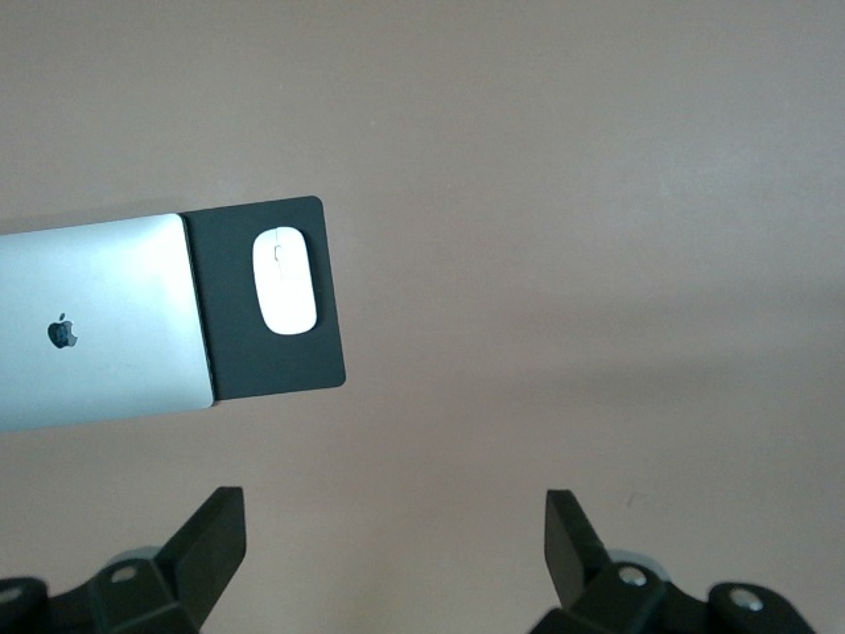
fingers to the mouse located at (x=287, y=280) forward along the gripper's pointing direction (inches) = 15.1
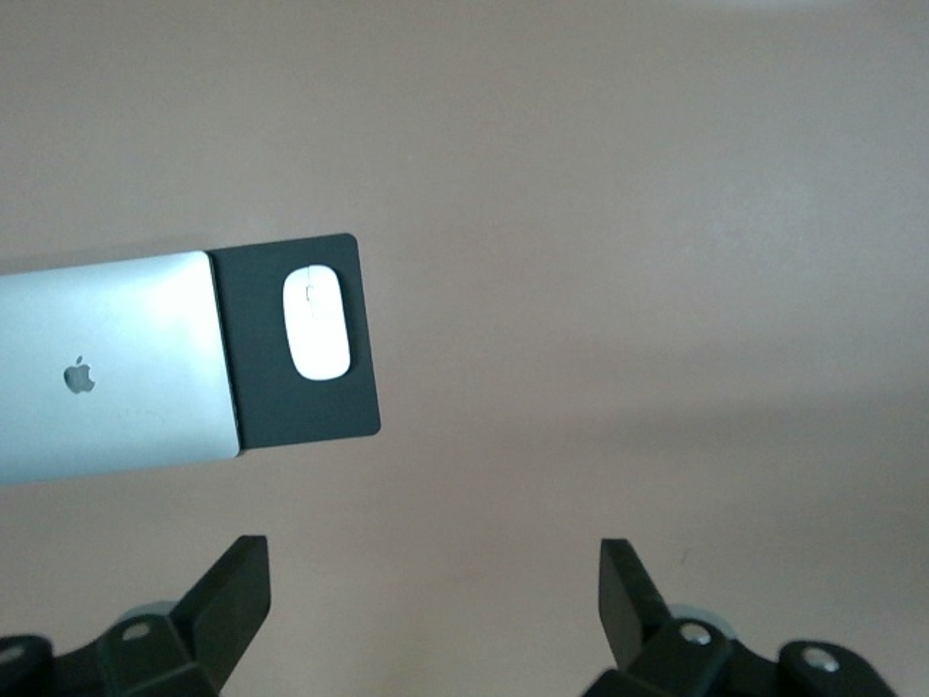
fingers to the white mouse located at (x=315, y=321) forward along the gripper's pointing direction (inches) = 15.9
